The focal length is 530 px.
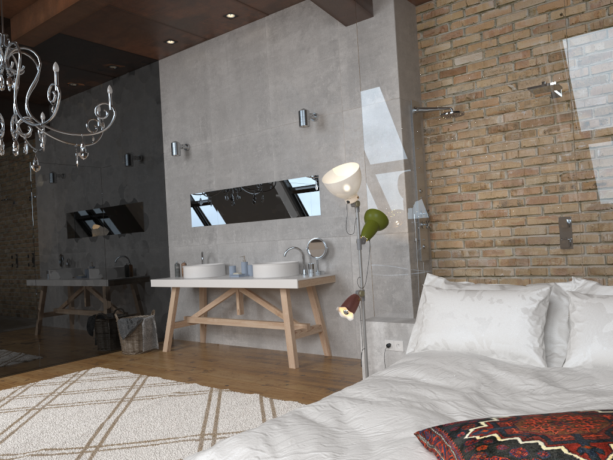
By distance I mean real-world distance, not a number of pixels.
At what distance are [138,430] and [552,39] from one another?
133 inches

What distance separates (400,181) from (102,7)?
2924mm

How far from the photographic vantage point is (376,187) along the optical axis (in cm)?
388

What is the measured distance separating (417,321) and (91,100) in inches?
170

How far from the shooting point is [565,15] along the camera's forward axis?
10.1 ft

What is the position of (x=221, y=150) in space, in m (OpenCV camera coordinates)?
(-0.92, -0.87, 5.78)

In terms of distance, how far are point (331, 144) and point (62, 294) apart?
10.1 ft

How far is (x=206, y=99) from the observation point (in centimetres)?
591

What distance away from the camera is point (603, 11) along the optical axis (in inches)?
117

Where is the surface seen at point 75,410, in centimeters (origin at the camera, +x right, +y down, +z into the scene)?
(-158, 124, 364)

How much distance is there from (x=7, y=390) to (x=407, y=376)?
3423mm

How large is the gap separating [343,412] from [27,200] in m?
4.23

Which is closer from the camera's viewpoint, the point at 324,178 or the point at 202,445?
the point at 202,445

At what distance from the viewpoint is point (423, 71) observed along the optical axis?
3641 millimetres

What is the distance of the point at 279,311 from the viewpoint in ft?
16.3

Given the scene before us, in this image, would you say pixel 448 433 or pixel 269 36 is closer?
pixel 448 433

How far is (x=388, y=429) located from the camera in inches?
74.3

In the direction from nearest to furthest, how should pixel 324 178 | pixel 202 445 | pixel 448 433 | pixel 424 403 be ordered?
pixel 448 433
pixel 424 403
pixel 202 445
pixel 324 178

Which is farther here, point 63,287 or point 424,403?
point 63,287

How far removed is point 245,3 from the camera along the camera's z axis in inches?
199

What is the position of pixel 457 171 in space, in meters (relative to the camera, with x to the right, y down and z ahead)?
(1.00, -0.39, 3.51)

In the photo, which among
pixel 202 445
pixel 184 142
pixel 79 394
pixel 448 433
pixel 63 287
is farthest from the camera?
pixel 184 142

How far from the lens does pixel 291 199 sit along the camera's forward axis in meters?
5.18
